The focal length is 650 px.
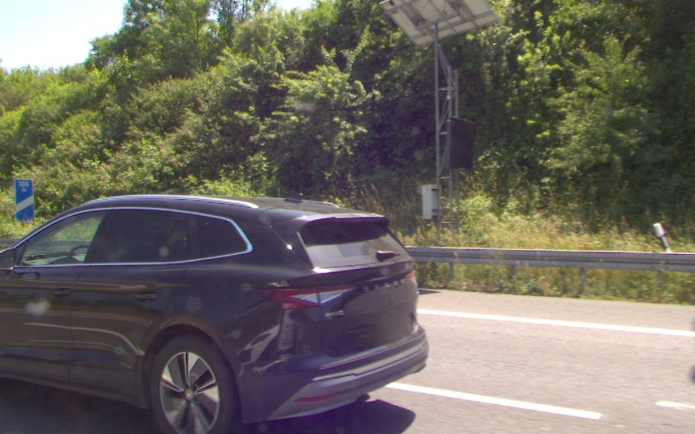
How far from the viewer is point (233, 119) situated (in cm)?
2256

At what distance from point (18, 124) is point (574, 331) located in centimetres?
3207

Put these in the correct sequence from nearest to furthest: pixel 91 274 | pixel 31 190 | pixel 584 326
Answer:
pixel 91 274 → pixel 584 326 → pixel 31 190

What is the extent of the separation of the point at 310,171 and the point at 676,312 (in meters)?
12.6

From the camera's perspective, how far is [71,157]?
27524 millimetres

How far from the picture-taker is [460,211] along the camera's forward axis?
16.7 meters

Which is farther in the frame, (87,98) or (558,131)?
(87,98)

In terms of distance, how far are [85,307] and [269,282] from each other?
153 cm

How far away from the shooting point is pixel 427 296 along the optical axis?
4839 millimetres

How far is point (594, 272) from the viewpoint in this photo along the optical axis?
1211 cm

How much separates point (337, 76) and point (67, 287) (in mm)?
16206

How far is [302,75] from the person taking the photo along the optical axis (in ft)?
74.1

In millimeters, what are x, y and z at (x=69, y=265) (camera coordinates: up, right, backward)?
(-341, -2030, -4804)

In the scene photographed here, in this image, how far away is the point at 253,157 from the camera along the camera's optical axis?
21.9 metres

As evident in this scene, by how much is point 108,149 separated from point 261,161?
9504 millimetres

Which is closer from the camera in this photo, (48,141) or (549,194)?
(549,194)

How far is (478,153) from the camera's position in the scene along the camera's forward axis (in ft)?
61.0

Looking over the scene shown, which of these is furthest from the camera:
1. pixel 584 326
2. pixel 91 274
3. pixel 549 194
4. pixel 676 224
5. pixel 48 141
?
pixel 48 141

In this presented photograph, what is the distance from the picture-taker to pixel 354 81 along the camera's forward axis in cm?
2158

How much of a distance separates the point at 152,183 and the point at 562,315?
54.3 ft

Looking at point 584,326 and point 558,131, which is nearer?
point 584,326

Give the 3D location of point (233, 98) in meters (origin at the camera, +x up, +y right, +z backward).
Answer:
(4.17, -4.18, -23.94)

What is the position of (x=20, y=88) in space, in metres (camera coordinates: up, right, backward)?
(7.47, -19.73, -39.65)
